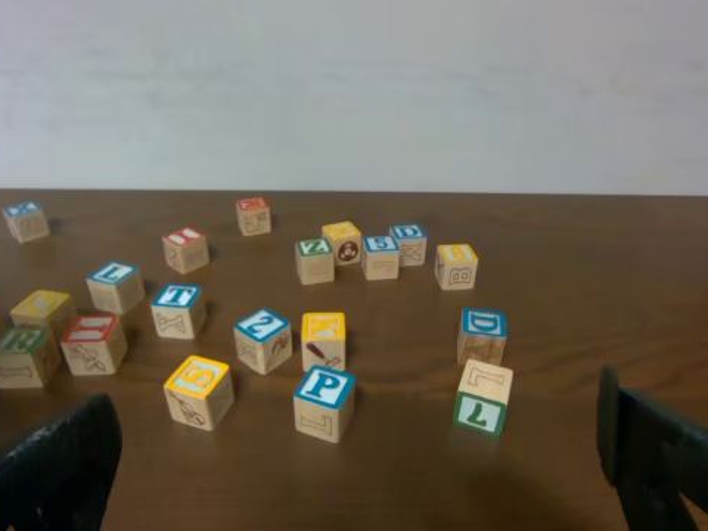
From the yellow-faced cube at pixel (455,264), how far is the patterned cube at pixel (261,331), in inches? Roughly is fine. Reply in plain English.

~7 inches

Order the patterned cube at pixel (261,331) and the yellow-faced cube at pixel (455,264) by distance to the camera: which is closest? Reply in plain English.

The patterned cube sits closer.

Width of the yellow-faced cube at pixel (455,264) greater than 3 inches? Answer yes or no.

No.

